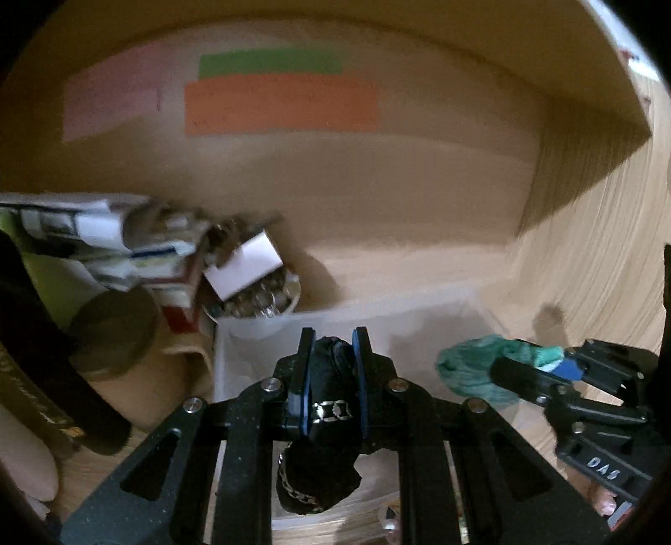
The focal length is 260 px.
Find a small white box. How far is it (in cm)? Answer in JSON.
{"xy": [245, 268], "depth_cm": 22.6}
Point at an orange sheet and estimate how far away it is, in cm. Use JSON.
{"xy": [281, 105], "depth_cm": 21.4}
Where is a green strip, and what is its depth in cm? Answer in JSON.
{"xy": [271, 63], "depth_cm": 18.4}
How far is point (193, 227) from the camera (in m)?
0.207
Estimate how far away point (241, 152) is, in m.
0.231
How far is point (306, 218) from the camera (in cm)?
29.4
